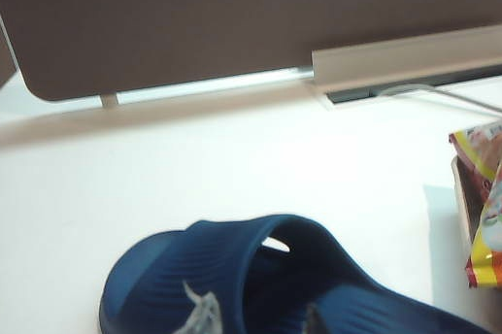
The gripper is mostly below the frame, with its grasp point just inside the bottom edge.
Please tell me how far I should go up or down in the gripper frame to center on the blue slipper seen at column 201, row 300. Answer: Down by 11.0 centimeters.
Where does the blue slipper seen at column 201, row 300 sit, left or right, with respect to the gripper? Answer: Left.
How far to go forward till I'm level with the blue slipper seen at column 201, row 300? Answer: 10.2 centimeters.
